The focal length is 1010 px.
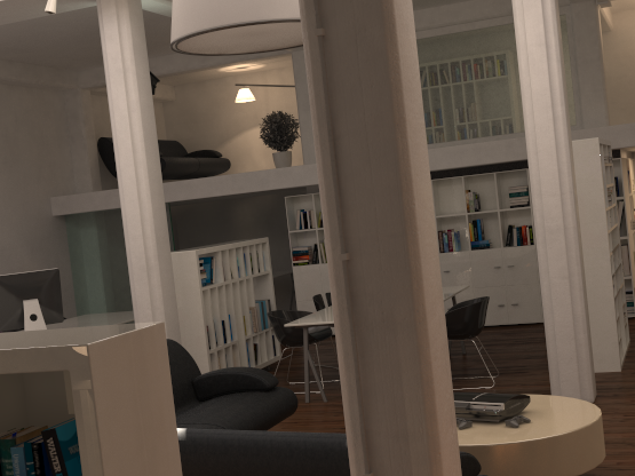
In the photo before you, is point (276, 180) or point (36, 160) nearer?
point (276, 180)

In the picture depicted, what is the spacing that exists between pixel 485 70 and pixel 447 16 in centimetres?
108

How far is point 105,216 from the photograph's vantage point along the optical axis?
18.8 metres

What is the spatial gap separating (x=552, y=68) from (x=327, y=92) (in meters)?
6.41

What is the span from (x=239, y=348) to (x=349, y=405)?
365 inches

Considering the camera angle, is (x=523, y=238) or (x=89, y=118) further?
(x=89, y=118)

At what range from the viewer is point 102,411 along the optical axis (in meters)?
3.44

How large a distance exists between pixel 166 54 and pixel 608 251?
9.79m

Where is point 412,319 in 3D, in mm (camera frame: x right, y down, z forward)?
(396, 342, 4245)

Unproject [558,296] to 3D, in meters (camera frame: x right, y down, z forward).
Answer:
(2.42, 0.59, 10.23)

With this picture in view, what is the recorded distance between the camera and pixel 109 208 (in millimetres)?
18250

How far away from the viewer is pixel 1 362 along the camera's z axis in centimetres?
352

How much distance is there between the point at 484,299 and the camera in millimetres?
12059

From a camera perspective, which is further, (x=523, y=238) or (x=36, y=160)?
(x=36, y=160)

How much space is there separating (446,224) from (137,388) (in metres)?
13.6

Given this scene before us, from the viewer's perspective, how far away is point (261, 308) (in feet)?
47.0

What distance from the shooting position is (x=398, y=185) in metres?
4.22

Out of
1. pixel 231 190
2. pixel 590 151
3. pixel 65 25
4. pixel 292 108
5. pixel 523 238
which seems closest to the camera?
pixel 590 151

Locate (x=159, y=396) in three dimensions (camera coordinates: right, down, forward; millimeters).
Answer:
(-598, 600, 3815)

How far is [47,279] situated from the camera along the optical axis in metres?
13.7

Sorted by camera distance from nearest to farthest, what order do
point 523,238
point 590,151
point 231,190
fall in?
1. point 590,151
2. point 523,238
3. point 231,190

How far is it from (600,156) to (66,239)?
35.8 ft

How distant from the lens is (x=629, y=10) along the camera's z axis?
774 inches
